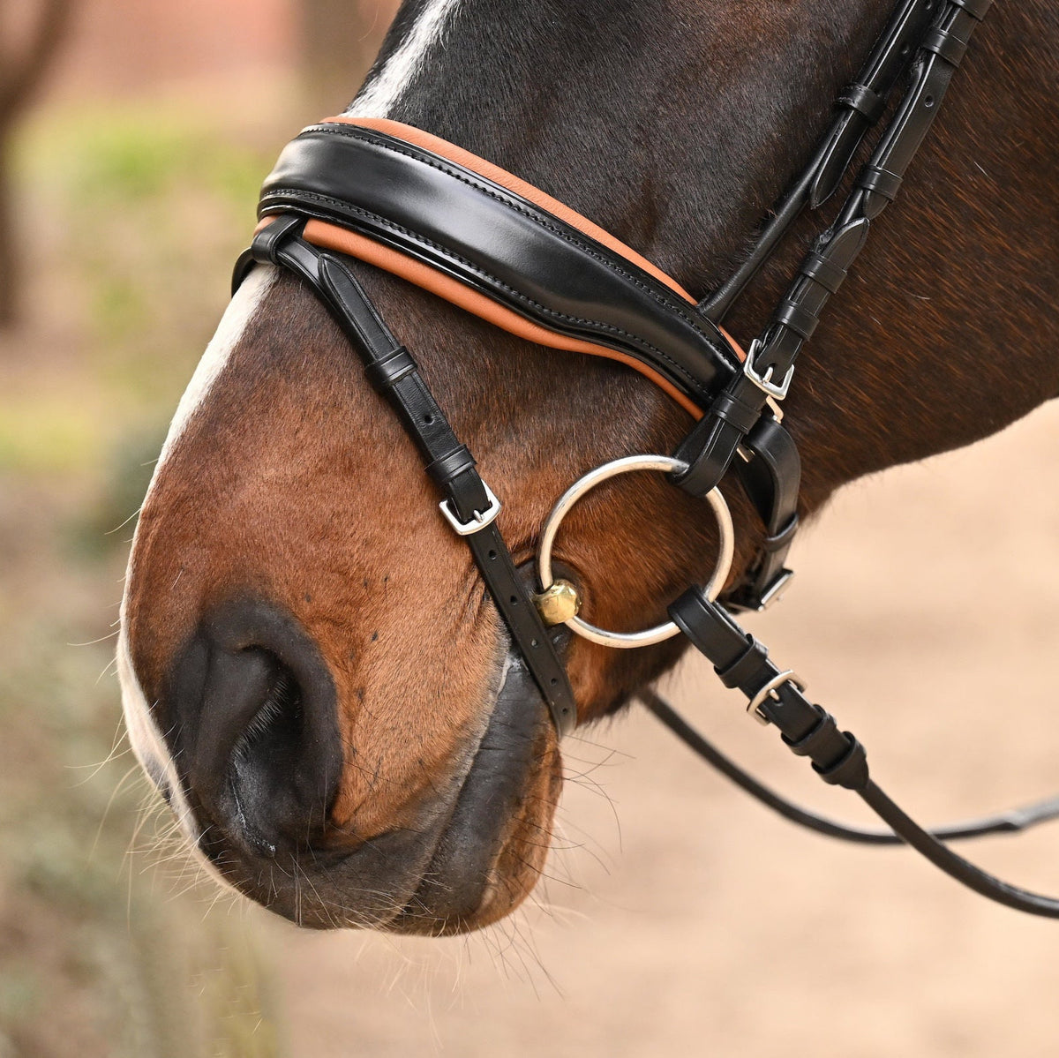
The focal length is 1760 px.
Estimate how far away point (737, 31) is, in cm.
69.0
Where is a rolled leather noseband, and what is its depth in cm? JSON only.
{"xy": [496, 251], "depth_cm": 68.2}
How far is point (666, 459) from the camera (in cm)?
71.6
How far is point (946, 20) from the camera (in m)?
0.693
